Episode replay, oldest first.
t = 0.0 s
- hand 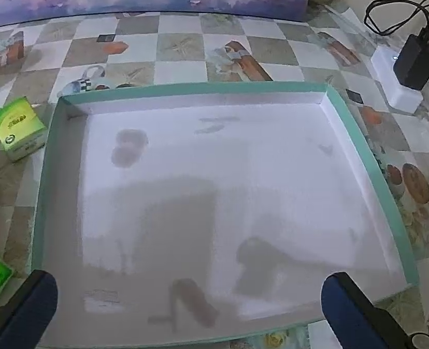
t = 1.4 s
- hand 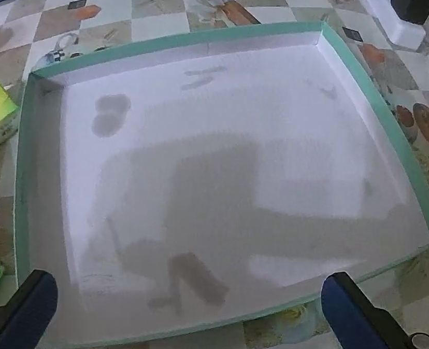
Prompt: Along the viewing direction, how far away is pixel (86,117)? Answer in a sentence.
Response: The depth is 25.7 cm.

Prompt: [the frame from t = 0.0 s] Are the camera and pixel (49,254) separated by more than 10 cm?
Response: Yes.

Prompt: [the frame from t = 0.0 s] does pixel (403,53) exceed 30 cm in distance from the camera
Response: Yes.

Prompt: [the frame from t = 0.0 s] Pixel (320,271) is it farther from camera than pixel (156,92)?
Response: No.

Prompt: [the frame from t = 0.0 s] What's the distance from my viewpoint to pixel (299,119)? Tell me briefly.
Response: Approximately 33.6 cm.

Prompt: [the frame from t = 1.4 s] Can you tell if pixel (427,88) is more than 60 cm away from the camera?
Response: No.

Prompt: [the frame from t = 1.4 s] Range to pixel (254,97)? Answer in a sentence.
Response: Its depth is about 27.0 cm.

